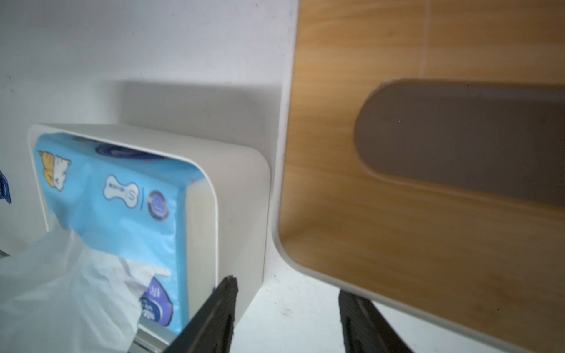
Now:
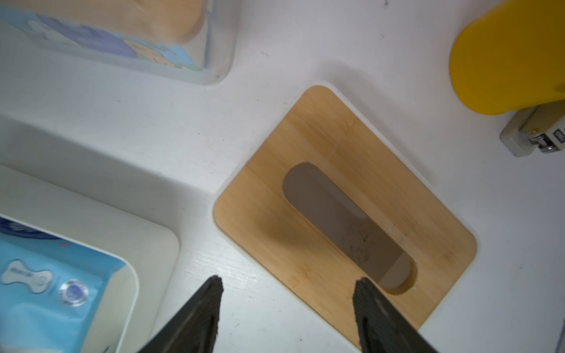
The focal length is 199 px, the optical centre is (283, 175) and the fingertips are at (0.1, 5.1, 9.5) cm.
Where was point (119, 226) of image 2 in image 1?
[198, 144]
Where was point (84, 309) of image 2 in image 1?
[171, 223]
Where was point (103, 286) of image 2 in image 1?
[181, 198]
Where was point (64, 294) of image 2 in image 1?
[151, 208]
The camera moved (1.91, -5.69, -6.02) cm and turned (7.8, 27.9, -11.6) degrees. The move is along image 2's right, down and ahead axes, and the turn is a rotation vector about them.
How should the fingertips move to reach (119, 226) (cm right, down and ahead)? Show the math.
In image 1: (198, 144)
Lens distortion: small
Corrected for the turn = (198, 144) rotated by (-7.8, -27.9, 11.6) degrees = (53, 129)
Disparity in y = 129 − 226 = -97 px
Pixels from centre = 129 − 175 = -46 px
Depth = (focal length × move down − pixels from centre × move ahead) ÷ disparity = (199 × (-5.69) − (-46) × (-6.02)) ÷ (-97) = (-1132.31 − 276.92) ÷ (-97) = -1409.23 ÷ (-97) = 14.5 cm
Right of the camera ≈ -12.1 cm
Down from the camera ≈ 3.5 cm
Offset = (right, down, depth) − fingertips = (-12.1, 3.5, 14.5) − (0.1, 5.1, 9.5) = (-12.2, -1.6, 5.0) cm
Would the fingertips close on that exact spot? no
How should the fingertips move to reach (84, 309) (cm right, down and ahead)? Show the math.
In image 1: (171, 223)
Lens distortion: small
Corrected for the turn = (171, 223) rotated by (-7.8, -27.9, 11.6) degrees = (-61, 240)
Disparity in x = -61 − 84 = -145 px
Pixels from centre = -61 − 283 = -344 px
Depth = (focal length × move right − pixels from centre × move ahead) ÷ disparity = (199 × 1.91 − (-344) × (-6.02)) ÷ (-145) = (380.09 − 2070.88) ÷ (-145) = -1690.79 ÷ (-145) = 11.7 cm
Right of the camera ≈ -11.8 cm
Down from the camera ≈ 7.4 cm
Offset = (right, down, depth) − fingertips = (-11.8, 7.4, 11.7) − (0.1, 5.1, 9.5) = (-11.9, 2.3, 2.2) cm
Would the fingertips close on that exact spot? no
